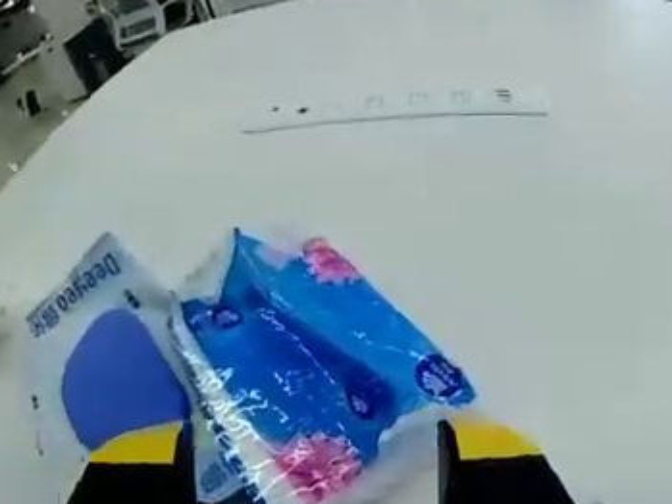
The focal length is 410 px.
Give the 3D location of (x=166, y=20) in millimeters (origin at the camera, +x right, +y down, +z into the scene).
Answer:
(-1137, -1601, 2294)

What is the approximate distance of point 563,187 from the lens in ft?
0.832

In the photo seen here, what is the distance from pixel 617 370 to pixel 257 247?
7.68 inches

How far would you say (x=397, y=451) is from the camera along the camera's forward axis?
14.2 cm

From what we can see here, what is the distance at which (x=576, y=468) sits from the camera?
13.8 cm

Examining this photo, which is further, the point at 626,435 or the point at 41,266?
the point at 41,266

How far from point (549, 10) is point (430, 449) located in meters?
0.692

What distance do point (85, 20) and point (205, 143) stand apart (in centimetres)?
323.3

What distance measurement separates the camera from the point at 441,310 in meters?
0.211

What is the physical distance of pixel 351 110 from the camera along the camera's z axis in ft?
1.232

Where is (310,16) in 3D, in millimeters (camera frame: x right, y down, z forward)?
(-41, -440, 669)

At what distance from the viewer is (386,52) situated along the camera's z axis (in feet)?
1.537

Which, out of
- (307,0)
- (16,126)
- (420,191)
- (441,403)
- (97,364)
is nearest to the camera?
(441,403)

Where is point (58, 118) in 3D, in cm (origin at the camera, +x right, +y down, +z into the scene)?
(-270.1, -133.3, 317.6)

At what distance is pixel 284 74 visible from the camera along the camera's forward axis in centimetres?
48.0

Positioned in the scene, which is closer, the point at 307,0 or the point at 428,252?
the point at 428,252

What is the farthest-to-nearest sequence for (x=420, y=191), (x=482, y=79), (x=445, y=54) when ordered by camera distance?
1. (x=445, y=54)
2. (x=482, y=79)
3. (x=420, y=191)

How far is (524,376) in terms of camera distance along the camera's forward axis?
175 mm

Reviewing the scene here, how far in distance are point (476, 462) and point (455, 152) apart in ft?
0.846

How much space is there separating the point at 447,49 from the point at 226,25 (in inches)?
21.96

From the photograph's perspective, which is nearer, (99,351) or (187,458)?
(187,458)

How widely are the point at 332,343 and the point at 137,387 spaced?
121 millimetres

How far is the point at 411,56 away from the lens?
44.5 centimetres
